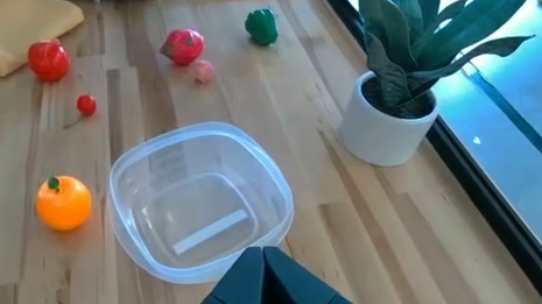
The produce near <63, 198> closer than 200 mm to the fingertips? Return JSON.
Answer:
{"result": false}
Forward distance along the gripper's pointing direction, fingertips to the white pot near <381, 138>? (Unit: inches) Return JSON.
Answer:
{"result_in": 14.2}
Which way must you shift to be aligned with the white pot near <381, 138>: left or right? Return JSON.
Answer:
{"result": "right"}
